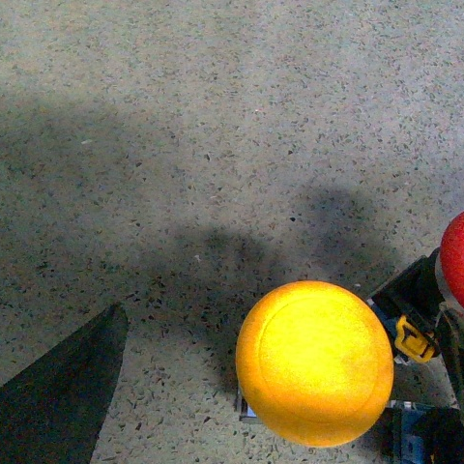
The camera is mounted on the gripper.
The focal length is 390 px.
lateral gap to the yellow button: right 7 mm
